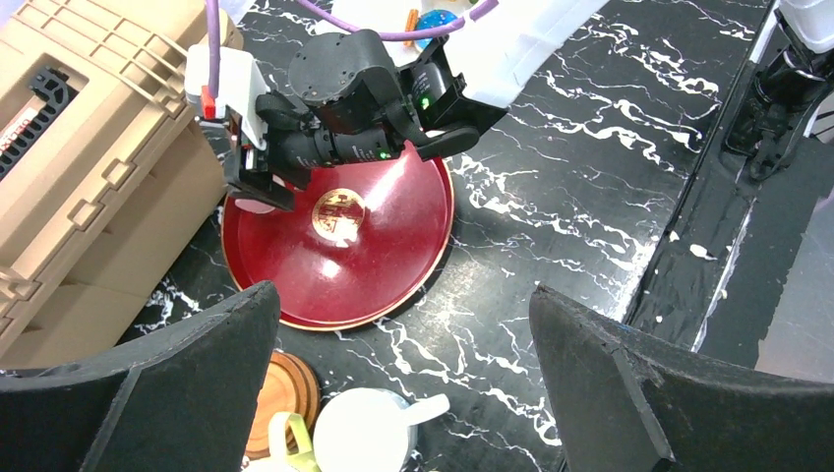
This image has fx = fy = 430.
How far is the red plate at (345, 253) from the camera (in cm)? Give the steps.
Physical span ≈ 28.2 cm
Opposite edges: (229, 269), (451, 225)
Span in pixels = √((451 - 229)² + (269 - 225)²) = 226 px
Depth = focal length · physical span / span in pixels = 430 · 28.2 / 226 = 53.7 cm
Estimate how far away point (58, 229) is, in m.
0.390
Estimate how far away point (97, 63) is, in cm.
40.3
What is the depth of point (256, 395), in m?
0.128
